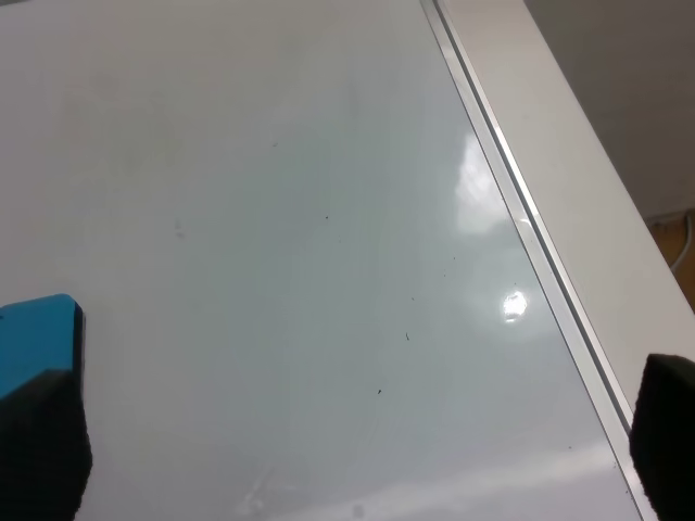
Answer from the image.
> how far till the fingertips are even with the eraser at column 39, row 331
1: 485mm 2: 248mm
2
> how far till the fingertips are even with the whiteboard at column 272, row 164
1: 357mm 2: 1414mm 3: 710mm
1
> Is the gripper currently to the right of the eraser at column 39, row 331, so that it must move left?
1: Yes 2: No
1
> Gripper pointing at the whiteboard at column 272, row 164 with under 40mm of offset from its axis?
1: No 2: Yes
1
